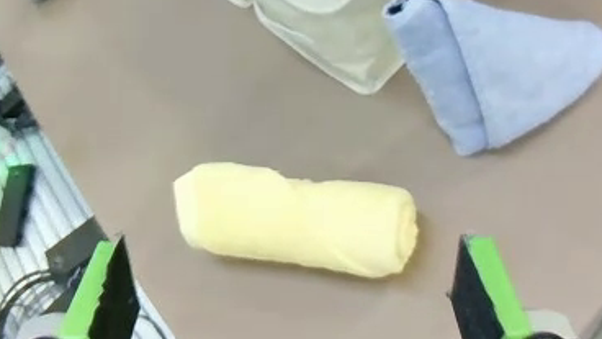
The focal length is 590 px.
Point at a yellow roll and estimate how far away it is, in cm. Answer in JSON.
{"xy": [238, 212], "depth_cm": 54.1}
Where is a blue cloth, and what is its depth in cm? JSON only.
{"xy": [496, 72], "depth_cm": 48.2}
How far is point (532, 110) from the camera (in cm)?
51.7
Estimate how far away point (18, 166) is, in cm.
98.5
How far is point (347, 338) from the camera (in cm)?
51.7
